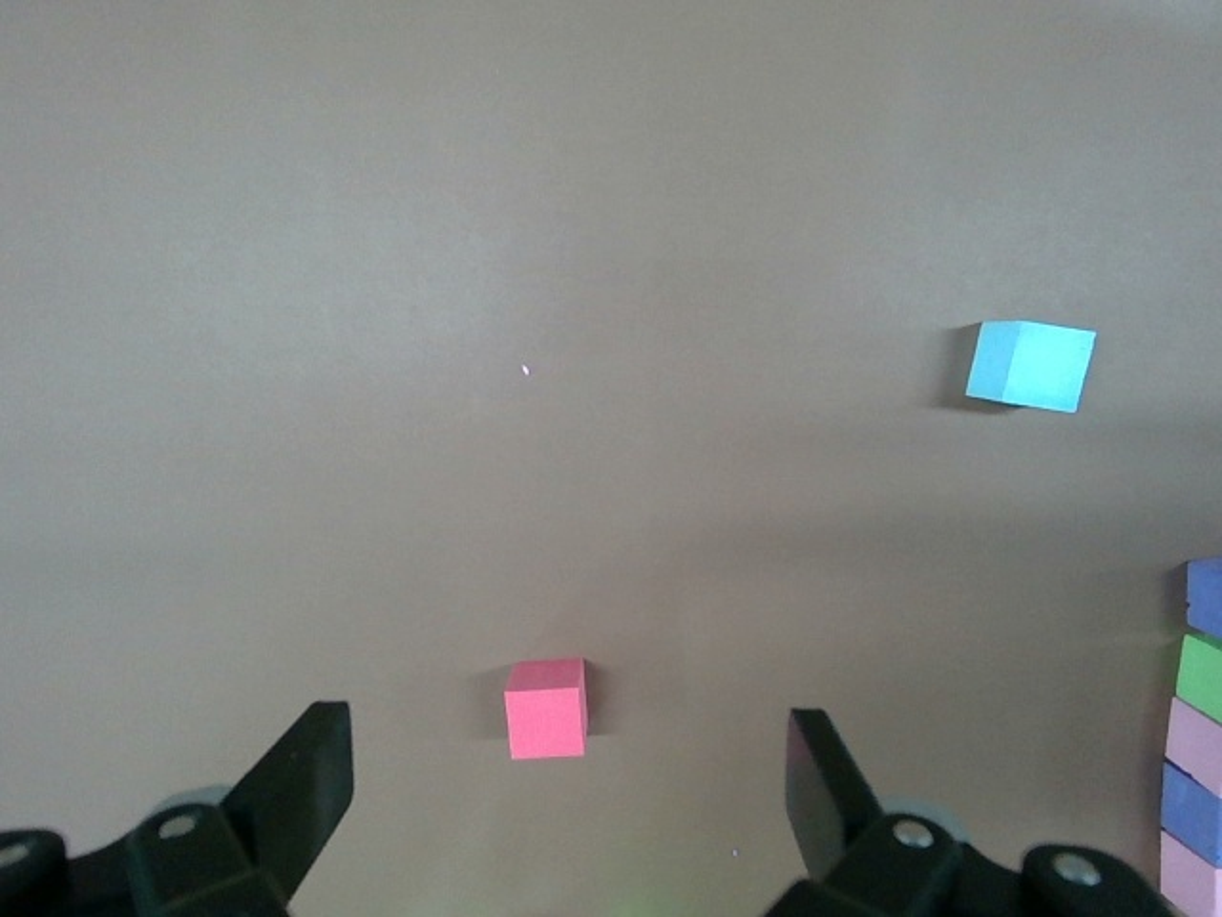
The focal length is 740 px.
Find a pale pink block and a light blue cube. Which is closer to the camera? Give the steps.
Pale pink block: at (1190, 883), depth: about 65.4 cm
Light blue cube: at (1028, 363), depth: about 54.8 cm
Comparison: 54.8 < 65.4
Answer: light blue cube
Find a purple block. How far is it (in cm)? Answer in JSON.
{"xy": [1190, 807], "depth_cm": 64.3}
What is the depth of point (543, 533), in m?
0.632
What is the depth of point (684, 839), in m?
0.680
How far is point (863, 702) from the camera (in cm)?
65.9
